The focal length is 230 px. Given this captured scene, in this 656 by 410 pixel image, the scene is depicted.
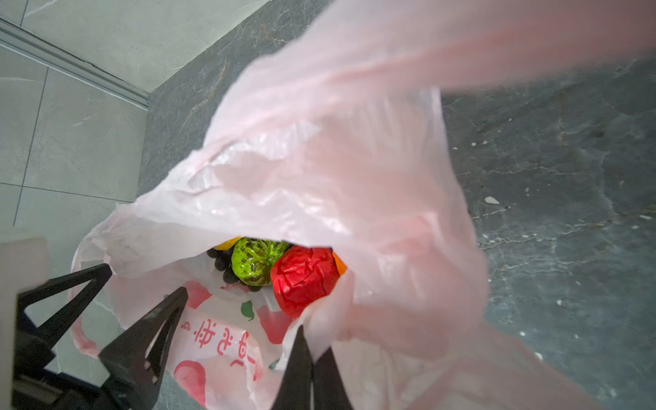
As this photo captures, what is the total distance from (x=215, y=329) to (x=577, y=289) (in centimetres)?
26.7

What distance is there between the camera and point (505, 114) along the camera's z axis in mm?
186

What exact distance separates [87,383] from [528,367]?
31.2 cm

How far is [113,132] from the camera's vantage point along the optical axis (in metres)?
0.626

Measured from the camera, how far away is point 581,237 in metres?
0.155

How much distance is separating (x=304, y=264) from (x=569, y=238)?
18.9cm

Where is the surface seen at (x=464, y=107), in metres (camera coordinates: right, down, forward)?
(0.134, -0.082, 0.203)

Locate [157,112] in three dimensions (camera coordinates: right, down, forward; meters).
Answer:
(-0.392, -0.218, 0.578)

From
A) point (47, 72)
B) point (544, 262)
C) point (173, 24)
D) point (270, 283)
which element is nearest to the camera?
point (544, 262)

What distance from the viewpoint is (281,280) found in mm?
205

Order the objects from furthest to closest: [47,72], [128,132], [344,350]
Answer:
1. [128,132]
2. [47,72]
3. [344,350]

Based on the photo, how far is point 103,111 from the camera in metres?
0.610

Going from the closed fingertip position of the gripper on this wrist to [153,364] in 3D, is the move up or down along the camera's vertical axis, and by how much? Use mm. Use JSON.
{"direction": "down", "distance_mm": 68}

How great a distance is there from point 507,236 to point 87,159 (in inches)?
32.73

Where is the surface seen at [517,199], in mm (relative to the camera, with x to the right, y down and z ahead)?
(156, -5, 175)

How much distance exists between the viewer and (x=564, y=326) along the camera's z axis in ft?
0.502

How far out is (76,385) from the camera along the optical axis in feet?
0.543

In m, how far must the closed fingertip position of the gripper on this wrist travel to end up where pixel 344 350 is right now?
0.048

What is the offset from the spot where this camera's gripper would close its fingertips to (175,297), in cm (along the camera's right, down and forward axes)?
(-11.8, 2.4, 10.5)

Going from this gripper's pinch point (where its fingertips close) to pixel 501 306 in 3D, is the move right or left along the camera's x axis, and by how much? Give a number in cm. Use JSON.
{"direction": "right", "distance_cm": 14.2}

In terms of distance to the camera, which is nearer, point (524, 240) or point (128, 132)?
point (524, 240)

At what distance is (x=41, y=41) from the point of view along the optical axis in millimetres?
508

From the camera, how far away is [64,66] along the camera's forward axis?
54.1 centimetres

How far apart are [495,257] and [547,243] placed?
3.2 cm

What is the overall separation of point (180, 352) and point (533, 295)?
0.892ft

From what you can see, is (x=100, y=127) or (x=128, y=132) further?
(x=128, y=132)
